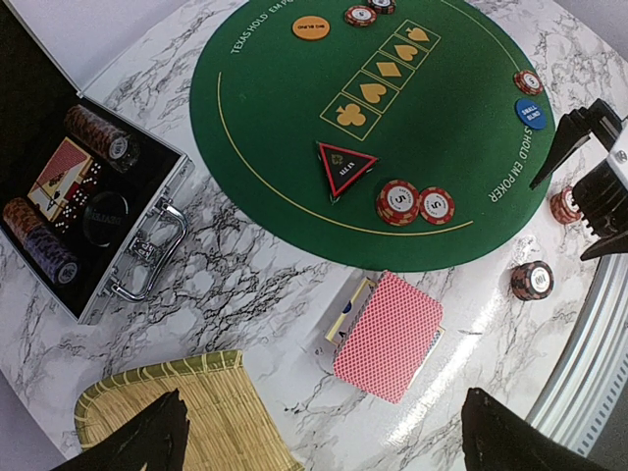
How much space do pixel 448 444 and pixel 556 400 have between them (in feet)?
0.469

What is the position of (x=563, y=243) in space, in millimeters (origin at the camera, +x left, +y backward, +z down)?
(-290, -321, 2)

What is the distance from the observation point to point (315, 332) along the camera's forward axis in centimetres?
29.8

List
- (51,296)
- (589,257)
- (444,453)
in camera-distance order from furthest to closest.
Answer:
(51,296) → (444,453) → (589,257)

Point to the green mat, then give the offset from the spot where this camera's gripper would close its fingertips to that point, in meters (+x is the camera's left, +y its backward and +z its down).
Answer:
[295, 129], offset (0.027, -0.249, -0.175)

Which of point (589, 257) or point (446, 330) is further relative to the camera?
point (446, 330)

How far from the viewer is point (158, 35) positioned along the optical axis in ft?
1.254

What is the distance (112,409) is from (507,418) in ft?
1.122

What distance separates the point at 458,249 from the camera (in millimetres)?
316

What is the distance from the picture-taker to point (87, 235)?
30.0 cm

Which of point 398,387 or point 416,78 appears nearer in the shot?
point 398,387

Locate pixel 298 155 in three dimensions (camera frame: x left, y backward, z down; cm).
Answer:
(2.2, -33.5, -9.0)

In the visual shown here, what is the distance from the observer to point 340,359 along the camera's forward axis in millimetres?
259

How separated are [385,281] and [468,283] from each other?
102 mm

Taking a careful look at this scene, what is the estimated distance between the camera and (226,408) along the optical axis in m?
0.262

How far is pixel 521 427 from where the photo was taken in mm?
64

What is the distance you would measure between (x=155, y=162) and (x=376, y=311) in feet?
0.857

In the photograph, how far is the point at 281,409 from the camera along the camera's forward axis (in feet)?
0.924
